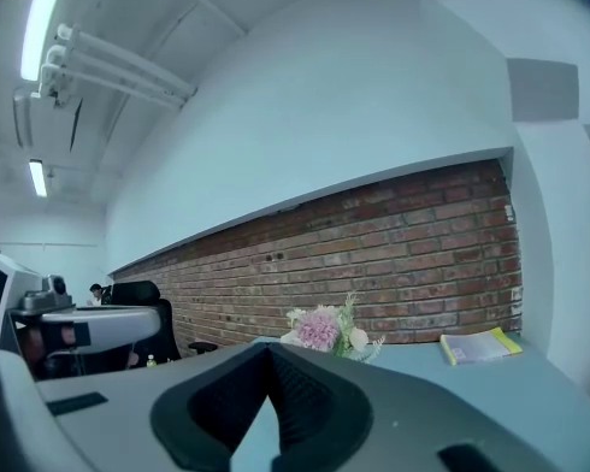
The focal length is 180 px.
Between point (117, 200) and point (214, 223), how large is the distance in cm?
317.2

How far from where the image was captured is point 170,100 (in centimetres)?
125.7

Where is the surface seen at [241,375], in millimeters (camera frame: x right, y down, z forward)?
(-24, 65, 68)

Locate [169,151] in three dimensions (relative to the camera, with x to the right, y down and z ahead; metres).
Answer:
(-1.129, -0.819, 1.387)

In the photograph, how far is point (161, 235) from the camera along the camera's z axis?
131.1 centimetres

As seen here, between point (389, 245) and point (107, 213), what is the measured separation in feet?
17.082

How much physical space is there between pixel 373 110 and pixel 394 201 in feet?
1.205

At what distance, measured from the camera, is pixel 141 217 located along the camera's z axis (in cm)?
160.7

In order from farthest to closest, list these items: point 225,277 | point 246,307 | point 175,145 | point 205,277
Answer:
point 175,145 → point 205,277 → point 225,277 → point 246,307

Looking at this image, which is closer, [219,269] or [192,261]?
[219,269]

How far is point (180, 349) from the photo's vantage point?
4.355 ft

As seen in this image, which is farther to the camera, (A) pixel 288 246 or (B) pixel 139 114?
(B) pixel 139 114

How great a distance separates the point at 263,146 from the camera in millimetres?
864

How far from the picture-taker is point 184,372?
0.052 m

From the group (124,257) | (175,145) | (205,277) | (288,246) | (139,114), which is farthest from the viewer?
(124,257)

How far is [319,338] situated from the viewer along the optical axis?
0.767 ft

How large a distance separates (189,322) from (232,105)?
166.2 cm

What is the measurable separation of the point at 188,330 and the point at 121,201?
8.603 feet

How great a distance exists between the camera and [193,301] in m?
1.243

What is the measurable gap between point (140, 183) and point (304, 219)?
216.1 centimetres

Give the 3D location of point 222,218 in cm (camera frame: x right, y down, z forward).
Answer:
(-39.9, -10.2, 95.5)

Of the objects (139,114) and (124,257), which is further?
(124,257)

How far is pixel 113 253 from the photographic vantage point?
234.8 centimetres
